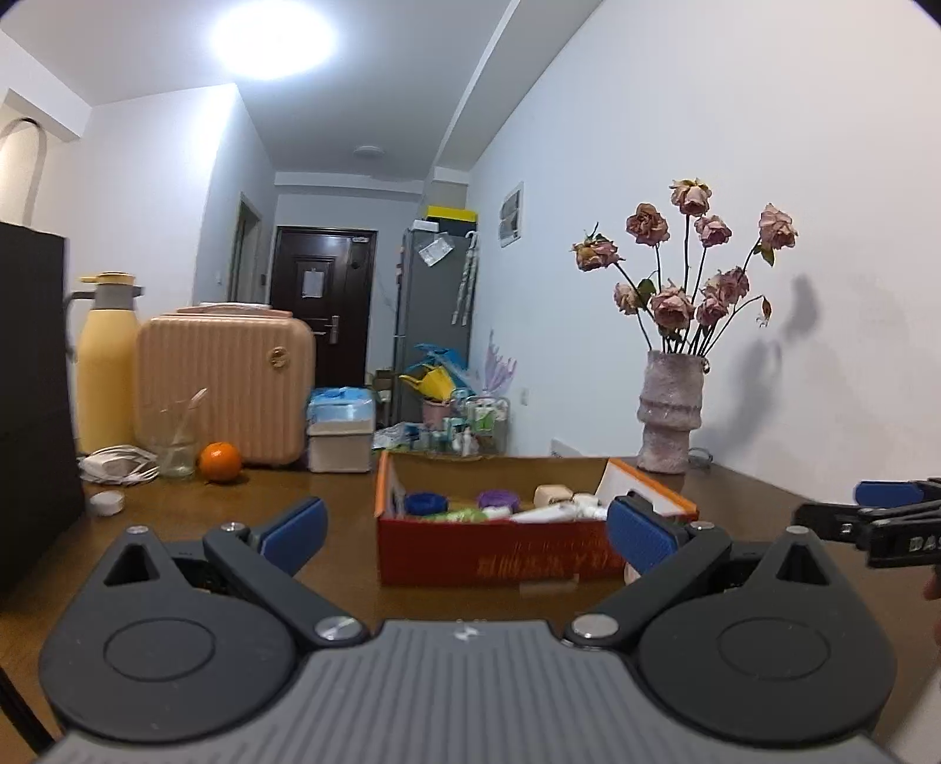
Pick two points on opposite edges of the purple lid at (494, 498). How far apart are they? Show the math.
Real span ≈ 5.4 cm
Opposite edges: (477, 497), (519, 501)
Span in the image = √((519 - 477)² + (501 - 497)²) = 42 px
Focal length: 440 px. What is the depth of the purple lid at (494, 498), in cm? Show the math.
Distance from the camera = focal length × real span / span in the image = 440 × 5.4 / 42 = 56.6 cm
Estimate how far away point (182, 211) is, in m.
2.234
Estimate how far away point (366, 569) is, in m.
0.386
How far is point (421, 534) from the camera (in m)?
0.353
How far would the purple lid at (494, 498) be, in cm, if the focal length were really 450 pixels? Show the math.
Distance from the camera = focal length × real span / span in the image = 450 × 5.4 / 42 = 57.9 cm
